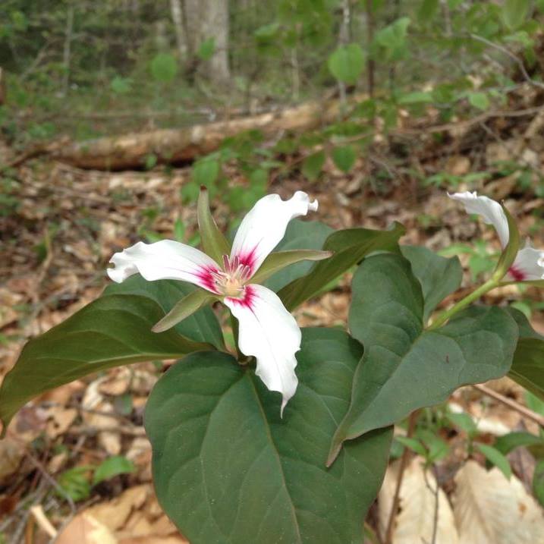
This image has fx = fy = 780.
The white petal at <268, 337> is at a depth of 21 centimetres.
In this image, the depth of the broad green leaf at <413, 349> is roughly 22 centimetres.
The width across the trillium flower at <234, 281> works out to 6 centimetres.
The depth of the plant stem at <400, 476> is 30 centimetres.
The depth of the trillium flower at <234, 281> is 23 centimetres.
